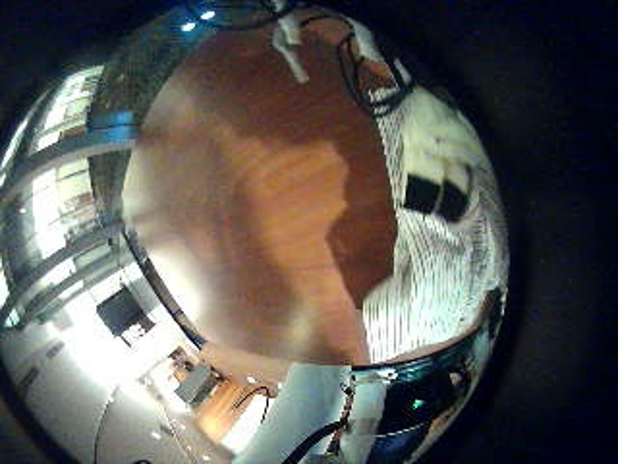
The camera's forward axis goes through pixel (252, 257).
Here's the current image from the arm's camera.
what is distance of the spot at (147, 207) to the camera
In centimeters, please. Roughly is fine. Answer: Approximately 29 cm
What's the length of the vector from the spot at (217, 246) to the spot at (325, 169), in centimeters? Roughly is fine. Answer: Approximately 18 cm
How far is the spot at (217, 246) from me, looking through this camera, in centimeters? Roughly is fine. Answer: Approximately 22 cm
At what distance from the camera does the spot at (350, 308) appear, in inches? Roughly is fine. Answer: Approximately 6 in
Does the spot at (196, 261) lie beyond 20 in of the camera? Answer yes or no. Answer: No
